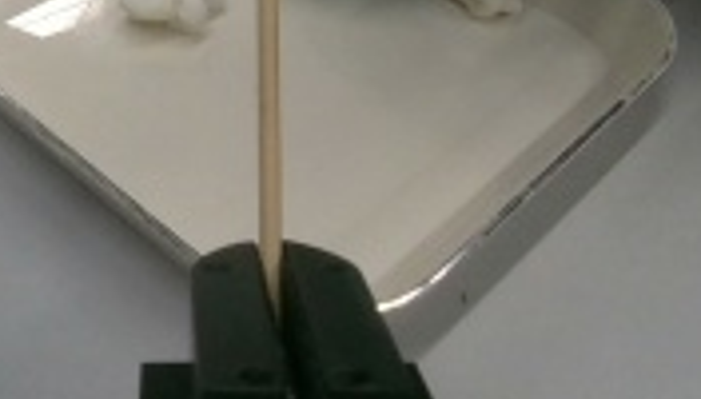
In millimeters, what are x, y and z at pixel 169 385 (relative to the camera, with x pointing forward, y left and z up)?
(84, 18, -19)

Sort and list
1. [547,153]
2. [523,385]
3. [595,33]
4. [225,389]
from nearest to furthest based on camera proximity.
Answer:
[225,389] → [523,385] → [547,153] → [595,33]

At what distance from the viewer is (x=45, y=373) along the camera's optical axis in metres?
0.156

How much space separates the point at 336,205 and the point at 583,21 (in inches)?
3.87

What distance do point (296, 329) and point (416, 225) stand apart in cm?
11.0

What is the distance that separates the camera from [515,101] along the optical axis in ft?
0.759

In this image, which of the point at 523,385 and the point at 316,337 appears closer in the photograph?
the point at 316,337

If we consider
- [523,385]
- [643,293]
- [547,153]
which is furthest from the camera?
[547,153]

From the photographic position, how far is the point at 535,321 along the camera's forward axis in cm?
18.9

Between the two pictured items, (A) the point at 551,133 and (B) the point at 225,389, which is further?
(A) the point at 551,133

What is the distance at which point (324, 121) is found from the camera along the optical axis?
0.214 metres

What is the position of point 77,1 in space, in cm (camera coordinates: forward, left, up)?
(22.7, 7.3, 5.3)

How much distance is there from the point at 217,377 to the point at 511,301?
0.122 m

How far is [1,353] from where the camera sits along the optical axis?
156mm

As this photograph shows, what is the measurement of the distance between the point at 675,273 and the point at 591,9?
0.081m

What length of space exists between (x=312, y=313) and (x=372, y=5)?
0.559 ft

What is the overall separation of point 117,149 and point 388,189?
0.063m

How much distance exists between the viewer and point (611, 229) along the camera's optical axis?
0.693 feet

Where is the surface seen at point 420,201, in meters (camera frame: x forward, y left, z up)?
(0.203, -0.015, -0.001)

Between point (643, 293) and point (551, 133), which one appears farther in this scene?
point (551, 133)

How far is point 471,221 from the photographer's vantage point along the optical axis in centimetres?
20.2

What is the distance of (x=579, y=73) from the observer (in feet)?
0.799

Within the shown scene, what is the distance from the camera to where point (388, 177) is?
0.206m
